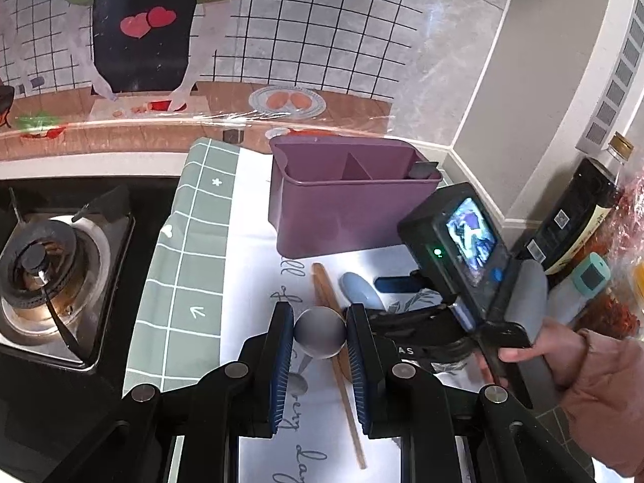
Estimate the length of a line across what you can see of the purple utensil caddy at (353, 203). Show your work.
Actual span ≈ 13.5 cm
Edges: (353, 249), (355, 136)
Apparent span = √((355 − 353)² + (249 − 136)²) = 113 px
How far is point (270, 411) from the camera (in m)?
0.06
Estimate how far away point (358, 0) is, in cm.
33.4
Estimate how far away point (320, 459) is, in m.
0.20
